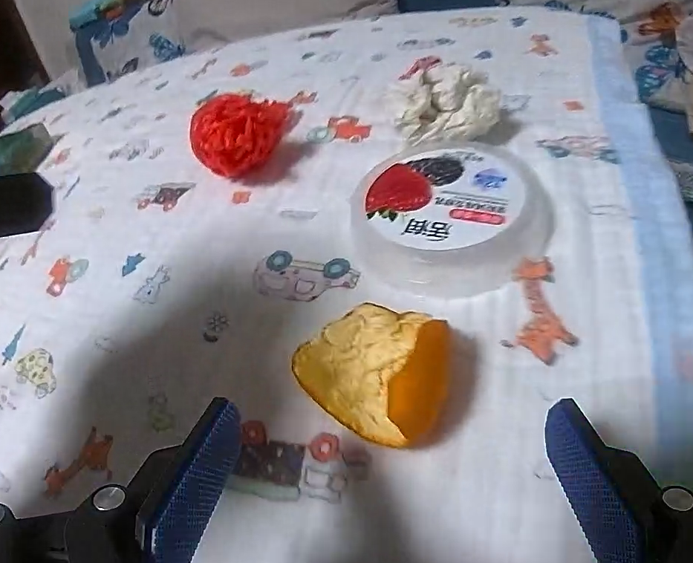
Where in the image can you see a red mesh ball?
(238, 134)

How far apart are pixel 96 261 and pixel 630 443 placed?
12.12 inches

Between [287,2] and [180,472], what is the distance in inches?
46.16

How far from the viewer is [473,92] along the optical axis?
230mm

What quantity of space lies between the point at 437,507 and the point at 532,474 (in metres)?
0.032

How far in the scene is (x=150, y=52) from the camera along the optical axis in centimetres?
120.3

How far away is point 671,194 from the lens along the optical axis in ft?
0.617

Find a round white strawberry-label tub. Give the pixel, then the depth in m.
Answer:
[453,223], 0.188 m

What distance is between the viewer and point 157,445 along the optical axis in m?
0.172

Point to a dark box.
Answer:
(7, 153)

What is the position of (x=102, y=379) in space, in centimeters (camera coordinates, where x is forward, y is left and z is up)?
(20.4, 12.4, -4.9)

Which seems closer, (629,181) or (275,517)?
(275,517)

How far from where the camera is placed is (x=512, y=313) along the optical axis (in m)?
0.172

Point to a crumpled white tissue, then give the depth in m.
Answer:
(449, 101), 0.230 m

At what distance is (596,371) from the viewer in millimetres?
146

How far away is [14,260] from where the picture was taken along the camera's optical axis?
0.320m

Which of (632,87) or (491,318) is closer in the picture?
(491,318)

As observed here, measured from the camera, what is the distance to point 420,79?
23.1 cm

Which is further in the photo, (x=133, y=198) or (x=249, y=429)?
(x=133, y=198)

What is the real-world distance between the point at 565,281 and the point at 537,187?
6.4 centimetres

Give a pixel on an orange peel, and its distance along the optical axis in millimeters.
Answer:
(379,379), 139 millimeters

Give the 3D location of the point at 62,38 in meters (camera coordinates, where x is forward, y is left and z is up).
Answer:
(1.502, 1.270, 1.041)

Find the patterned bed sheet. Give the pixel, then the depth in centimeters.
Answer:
(18, 324), 25.7 centimeters
